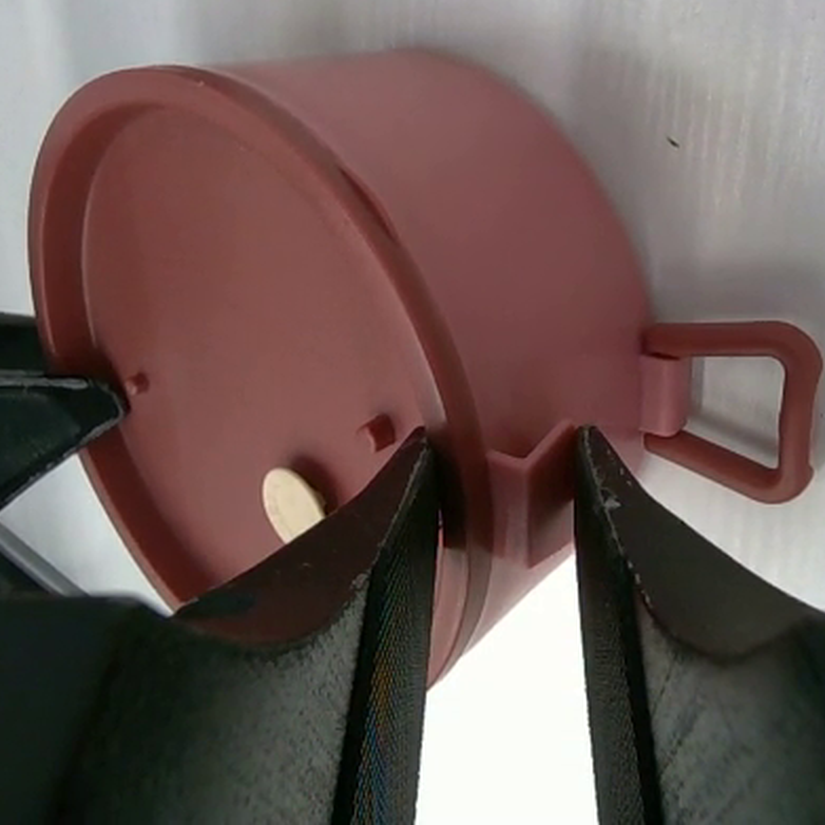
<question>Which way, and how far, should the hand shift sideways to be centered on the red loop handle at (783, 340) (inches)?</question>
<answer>Right by 2.1 inches.</answer>
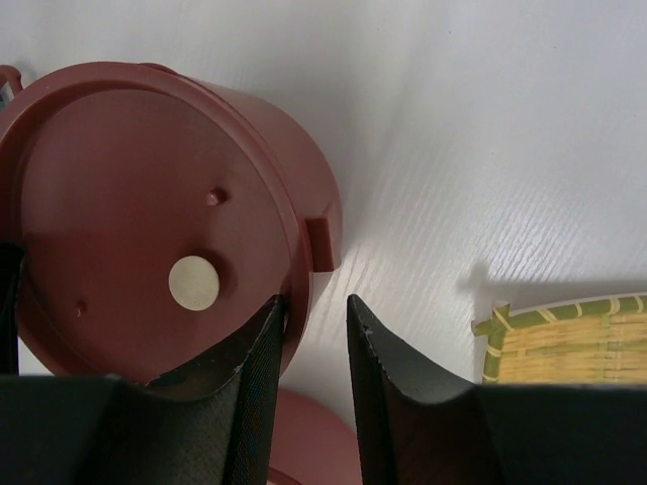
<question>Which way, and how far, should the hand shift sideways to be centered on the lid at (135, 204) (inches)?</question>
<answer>Left by 2.8 inches.</answer>
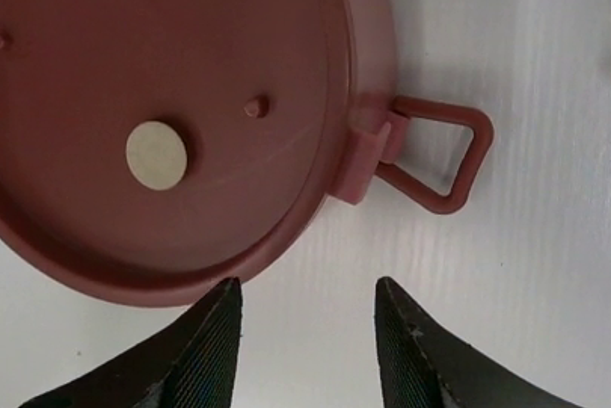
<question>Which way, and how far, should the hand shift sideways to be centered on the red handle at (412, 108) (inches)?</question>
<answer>Right by 1.5 inches.</answer>
